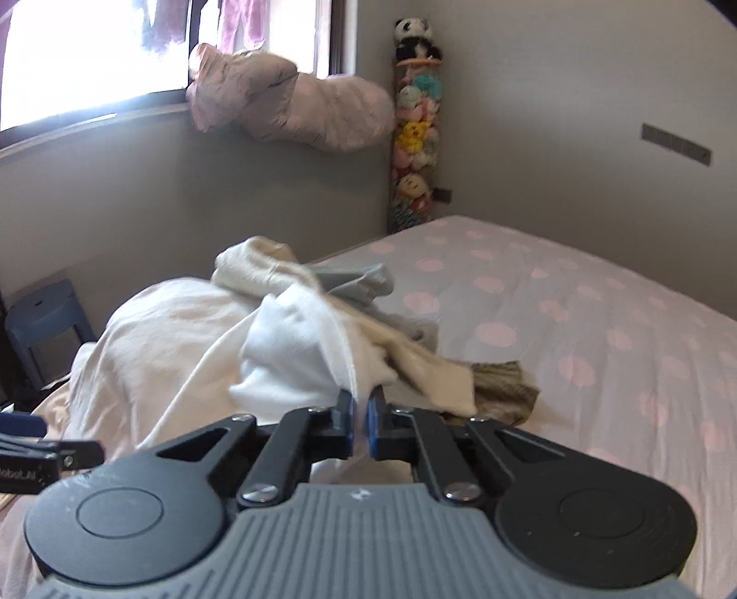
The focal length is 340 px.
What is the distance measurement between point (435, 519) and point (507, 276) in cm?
71.8

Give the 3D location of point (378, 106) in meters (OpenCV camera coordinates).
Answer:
(0.044, -0.817, 1.209)

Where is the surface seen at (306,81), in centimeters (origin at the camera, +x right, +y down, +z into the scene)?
(-20.8, -76.9, 96.5)

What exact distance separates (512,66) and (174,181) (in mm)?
1449

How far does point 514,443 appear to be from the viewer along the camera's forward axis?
0.074 m

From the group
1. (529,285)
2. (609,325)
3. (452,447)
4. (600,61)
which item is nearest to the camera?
(452,447)

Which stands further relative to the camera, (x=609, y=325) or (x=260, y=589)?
(x=609, y=325)

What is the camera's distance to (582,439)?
33.0 cm

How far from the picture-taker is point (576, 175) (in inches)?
47.17

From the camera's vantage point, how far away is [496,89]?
124.9cm

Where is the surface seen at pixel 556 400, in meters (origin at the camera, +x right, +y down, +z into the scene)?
(0.243, 0.116, 0.389)

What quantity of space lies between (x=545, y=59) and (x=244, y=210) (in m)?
1.420

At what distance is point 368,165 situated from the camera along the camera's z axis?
1.512 metres

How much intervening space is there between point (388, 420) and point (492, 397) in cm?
32.1

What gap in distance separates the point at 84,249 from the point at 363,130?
3.565ft

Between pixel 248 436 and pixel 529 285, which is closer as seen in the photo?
pixel 248 436

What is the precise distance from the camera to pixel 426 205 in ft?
5.521

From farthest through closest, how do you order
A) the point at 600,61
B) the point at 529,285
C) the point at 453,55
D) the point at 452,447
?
the point at 453,55
the point at 600,61
the point at 529,285
the point at 452,447

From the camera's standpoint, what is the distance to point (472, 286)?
0.647 meters

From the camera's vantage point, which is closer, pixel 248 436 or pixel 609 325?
pixel 248 436

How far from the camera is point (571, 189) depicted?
123.5 cm

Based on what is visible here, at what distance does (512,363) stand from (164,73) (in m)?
1.195

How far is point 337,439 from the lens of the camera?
3.43 inches
